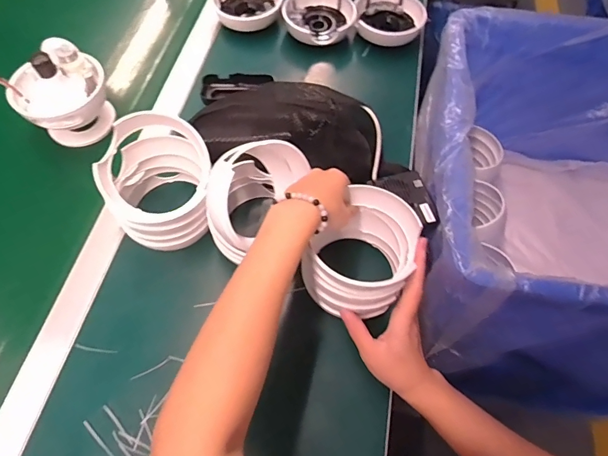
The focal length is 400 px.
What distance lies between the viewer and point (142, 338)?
0.445 metres

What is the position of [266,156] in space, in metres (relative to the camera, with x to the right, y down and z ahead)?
(-0.042, -0.082, 0.461)

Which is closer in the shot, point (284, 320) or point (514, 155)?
point (284, 320)

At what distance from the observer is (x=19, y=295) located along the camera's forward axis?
929 mm

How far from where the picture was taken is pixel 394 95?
62.8 cm

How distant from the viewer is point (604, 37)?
55.5 cm

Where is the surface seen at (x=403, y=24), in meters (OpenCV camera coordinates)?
(0.170, -0.347, 0.690)

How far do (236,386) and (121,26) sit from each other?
5.022 ft

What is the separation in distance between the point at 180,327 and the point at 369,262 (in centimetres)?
23.5

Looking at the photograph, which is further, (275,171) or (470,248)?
(275,171)

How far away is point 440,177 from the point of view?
0.429 metres

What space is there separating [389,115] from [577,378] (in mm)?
435

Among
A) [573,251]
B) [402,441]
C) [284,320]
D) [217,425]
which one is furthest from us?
[573,251]

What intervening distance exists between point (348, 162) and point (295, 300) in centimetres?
19.5

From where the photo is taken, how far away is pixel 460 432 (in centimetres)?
38.8

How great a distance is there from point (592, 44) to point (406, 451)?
2.122 ft

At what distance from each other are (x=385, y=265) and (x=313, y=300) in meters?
0.104

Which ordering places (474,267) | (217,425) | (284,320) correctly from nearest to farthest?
1. (217,425)
2. (474,267)
3. (284,320)

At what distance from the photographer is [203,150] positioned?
45.5 centimetres

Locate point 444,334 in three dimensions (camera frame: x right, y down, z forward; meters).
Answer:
(0.160, 0.122, 0.460)

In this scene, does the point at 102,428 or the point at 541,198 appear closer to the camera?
the point at 102,428

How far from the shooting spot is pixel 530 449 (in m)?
0.390

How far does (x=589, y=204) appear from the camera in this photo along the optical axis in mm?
755
